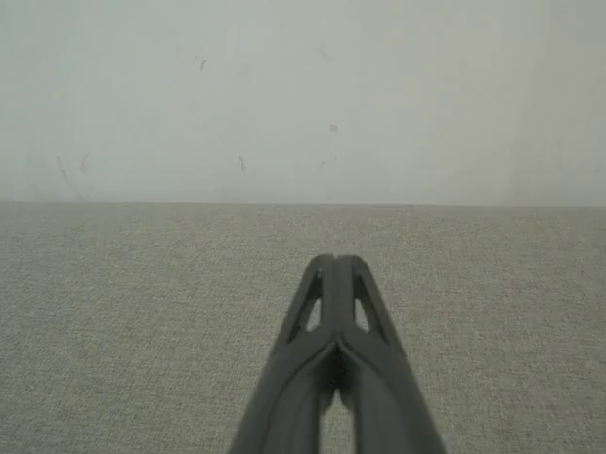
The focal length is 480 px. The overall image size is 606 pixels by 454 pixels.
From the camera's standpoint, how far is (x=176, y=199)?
68.2cm

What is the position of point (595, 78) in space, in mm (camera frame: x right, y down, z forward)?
(315, -160, 491)

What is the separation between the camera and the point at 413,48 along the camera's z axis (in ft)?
1.694

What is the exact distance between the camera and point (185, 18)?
0.552 metres

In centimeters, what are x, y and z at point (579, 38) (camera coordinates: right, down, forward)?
(28.9, -19.7, 47.6)

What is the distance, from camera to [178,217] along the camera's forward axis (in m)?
0.482

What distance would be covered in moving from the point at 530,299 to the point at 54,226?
430mm

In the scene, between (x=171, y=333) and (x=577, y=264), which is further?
(x=577, y=264)

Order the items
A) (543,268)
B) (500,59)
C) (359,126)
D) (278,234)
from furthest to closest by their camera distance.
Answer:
(359,126)
(500,59)
(278,234)
(543,268)

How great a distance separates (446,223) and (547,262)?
3.78 inches

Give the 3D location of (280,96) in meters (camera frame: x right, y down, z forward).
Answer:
(-0.028, -0.156, 0.576)

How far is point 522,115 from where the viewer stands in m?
0.529

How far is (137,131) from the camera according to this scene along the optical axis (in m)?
0.639

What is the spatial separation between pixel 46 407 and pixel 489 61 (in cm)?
49.9

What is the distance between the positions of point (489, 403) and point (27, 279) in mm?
347

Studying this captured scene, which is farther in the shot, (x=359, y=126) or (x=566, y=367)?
(x=359, y=126)

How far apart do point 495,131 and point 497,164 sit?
0.043 meters

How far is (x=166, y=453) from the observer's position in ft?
0.812

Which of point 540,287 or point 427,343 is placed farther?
point 540,287

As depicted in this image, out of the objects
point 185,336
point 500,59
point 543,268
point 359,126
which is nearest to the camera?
point 185,336

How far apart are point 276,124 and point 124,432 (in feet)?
1.353

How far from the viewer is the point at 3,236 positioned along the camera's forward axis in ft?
1.557

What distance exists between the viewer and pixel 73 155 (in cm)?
68.0
